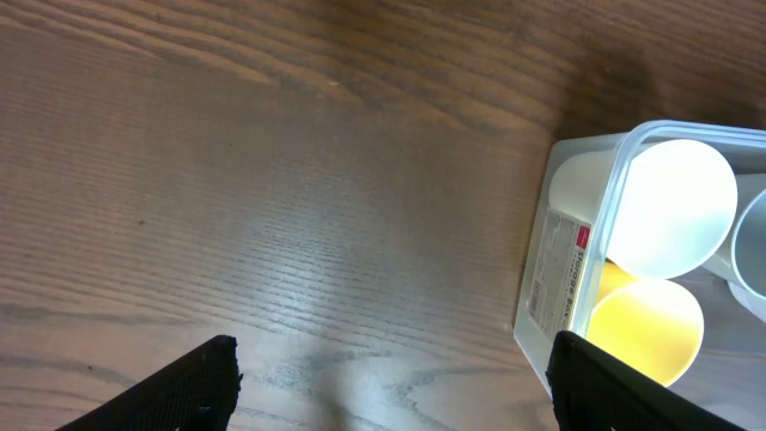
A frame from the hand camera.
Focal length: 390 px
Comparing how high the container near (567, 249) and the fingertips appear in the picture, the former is higher.
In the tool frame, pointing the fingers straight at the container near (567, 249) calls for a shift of 0.11 m to the right and 0.05 m down.
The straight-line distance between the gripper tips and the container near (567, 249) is 0.18 m.
